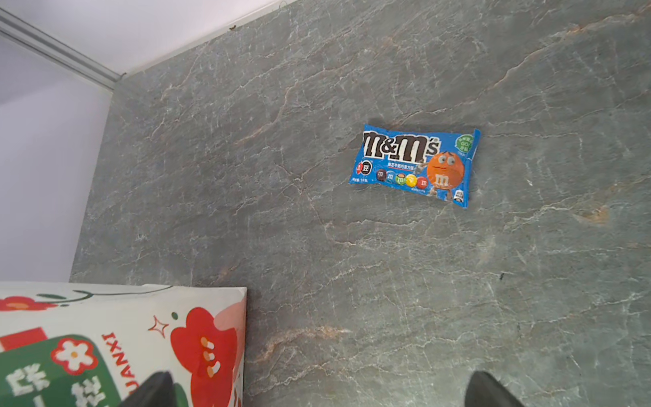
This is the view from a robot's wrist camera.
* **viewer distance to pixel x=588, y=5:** 28.5 cm
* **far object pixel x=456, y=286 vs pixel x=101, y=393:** pixel x=456, y=286
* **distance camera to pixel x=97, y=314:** 22.9 cm
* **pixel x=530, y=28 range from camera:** 30.5 cm
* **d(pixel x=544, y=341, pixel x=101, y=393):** 29.9 cm
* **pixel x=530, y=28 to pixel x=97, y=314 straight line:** 41.3 cm
